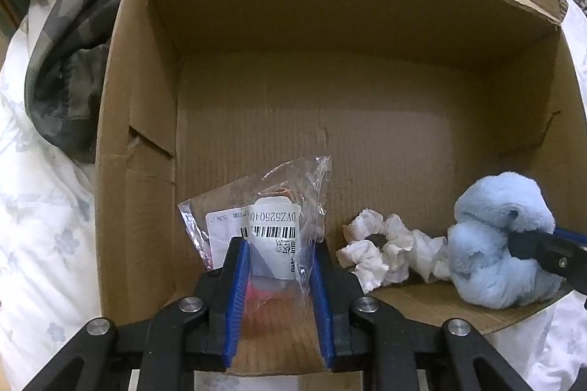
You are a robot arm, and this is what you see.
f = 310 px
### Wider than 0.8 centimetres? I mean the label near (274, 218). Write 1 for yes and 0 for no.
1

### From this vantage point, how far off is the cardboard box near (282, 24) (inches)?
7.3 inches

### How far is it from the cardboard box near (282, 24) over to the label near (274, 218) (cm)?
13.4 centimetres

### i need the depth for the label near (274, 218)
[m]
0.108 metres

